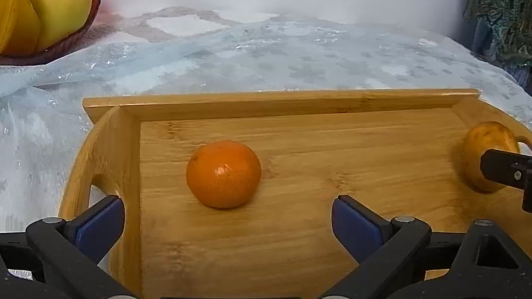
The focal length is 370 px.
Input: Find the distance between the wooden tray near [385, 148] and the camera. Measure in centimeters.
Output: 26 cm
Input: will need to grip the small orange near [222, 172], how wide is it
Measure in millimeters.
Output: 41 mm
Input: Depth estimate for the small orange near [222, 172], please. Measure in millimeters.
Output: 191 mm
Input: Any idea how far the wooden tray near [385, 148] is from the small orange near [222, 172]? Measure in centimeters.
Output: 14 cm
